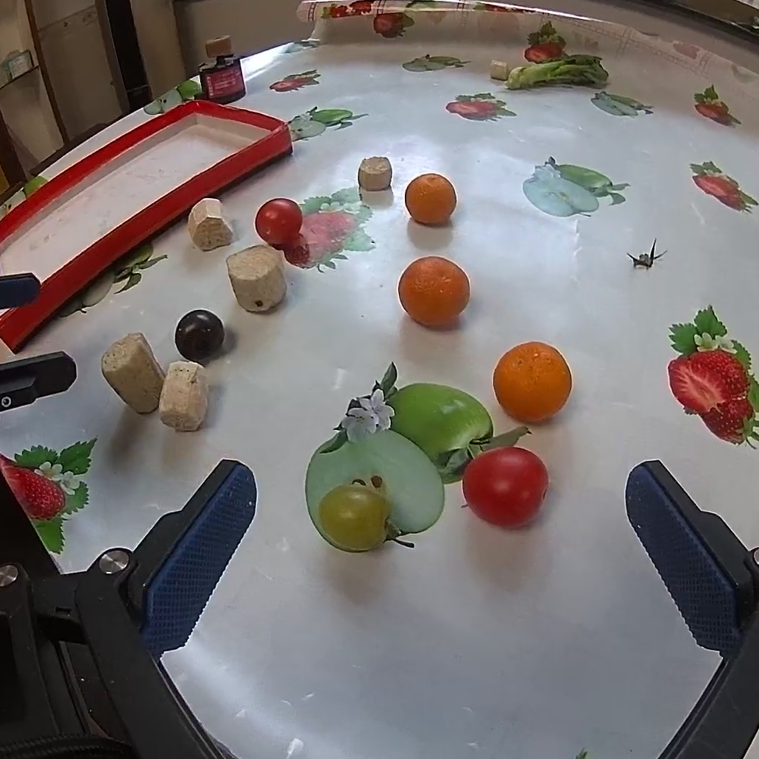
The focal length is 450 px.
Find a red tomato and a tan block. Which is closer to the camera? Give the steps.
Red tomato: at (503, 483), depth ~ 15.9 cm
Tan block: at (132, 370), depth ~ 18.0 cm
Comparison: 15.9 < 18.0
Closer: red tomato
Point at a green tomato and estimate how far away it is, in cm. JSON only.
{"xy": [352, 513], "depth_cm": 15.5}
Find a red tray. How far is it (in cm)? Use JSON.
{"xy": [82, 267], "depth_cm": 24.3}
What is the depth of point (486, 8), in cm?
52.7
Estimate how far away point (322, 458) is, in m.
0.190
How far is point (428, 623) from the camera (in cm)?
14.6
